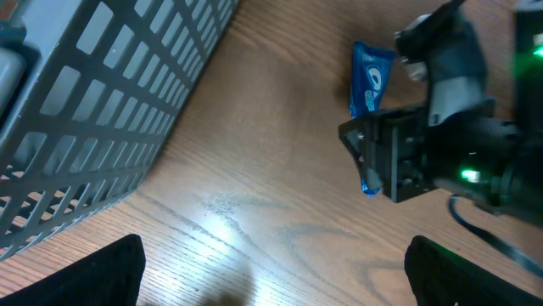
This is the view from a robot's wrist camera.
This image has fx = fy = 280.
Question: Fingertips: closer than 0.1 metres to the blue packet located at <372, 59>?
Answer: no

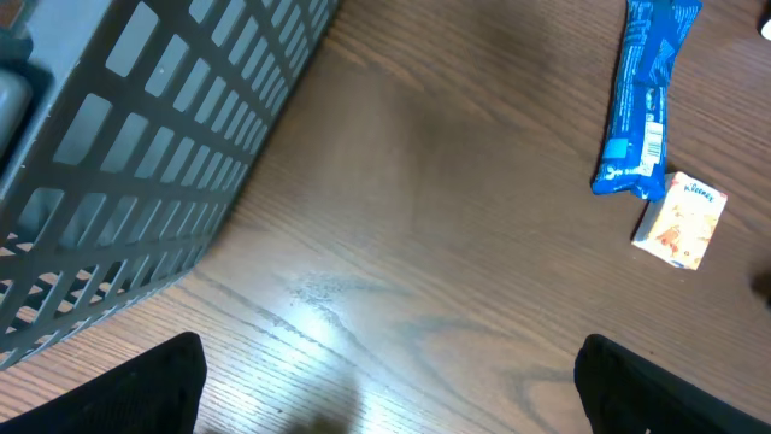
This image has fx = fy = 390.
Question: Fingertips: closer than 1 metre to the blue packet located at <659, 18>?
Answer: yes

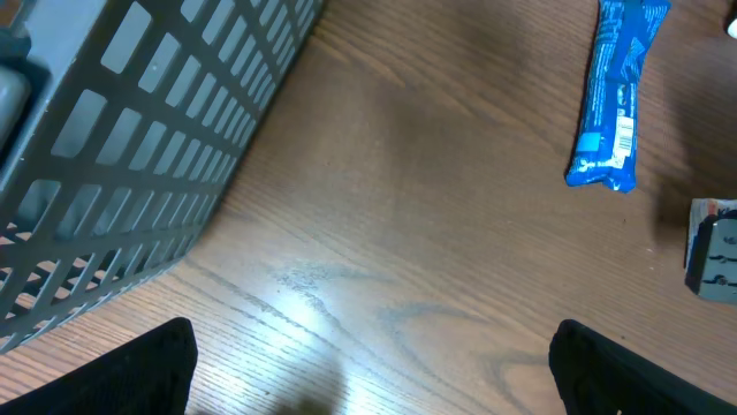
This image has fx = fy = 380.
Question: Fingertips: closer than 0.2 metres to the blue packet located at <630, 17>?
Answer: no

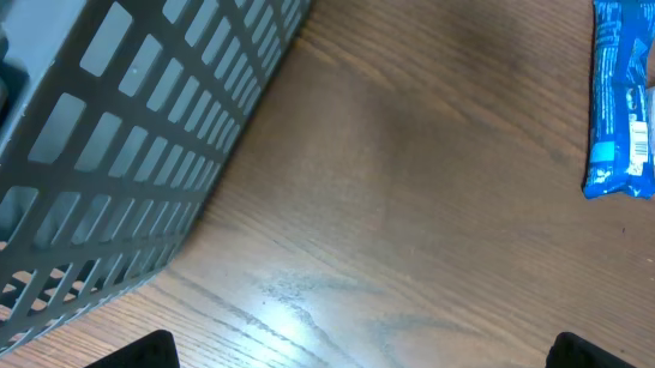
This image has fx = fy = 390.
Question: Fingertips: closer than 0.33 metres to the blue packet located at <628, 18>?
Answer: no

